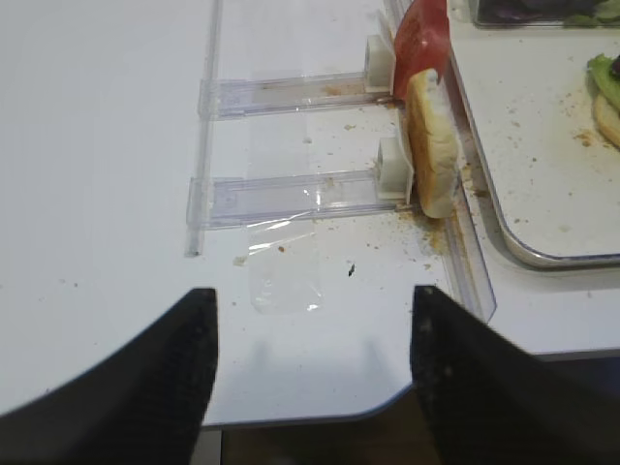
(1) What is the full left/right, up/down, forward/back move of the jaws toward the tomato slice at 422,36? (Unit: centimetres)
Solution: 7.7 to the right, 6.2 up, 24.2 forward
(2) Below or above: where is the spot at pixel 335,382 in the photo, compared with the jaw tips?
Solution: below
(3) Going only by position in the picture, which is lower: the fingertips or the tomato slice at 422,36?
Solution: the fingertips
